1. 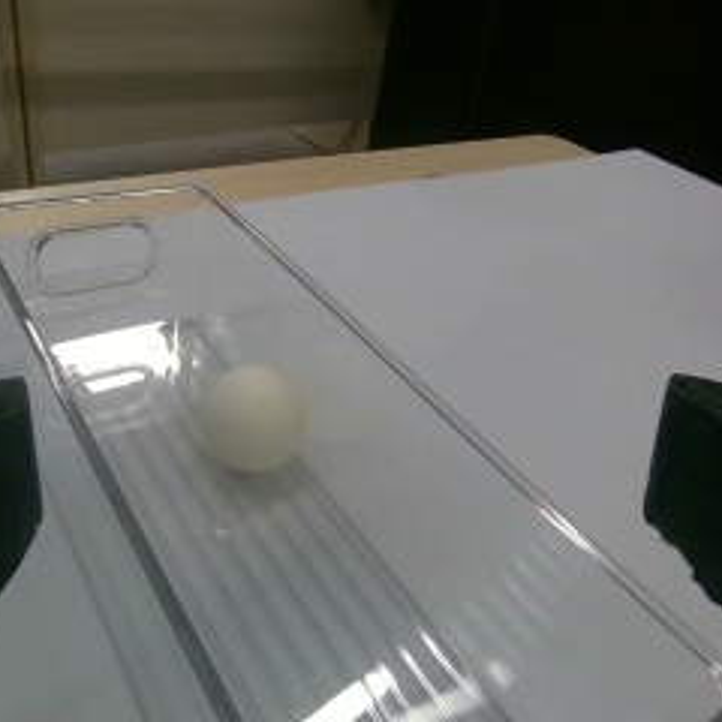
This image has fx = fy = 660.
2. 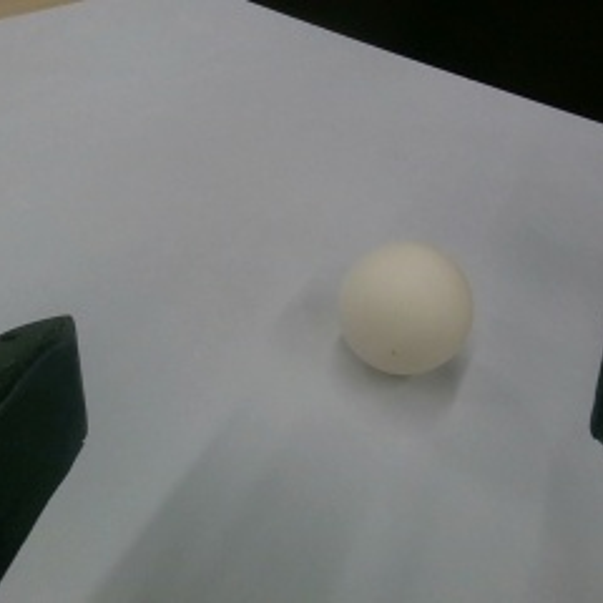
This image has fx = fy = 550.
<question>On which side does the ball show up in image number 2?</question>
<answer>right</answer>
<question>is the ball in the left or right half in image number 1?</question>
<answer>left</answer>
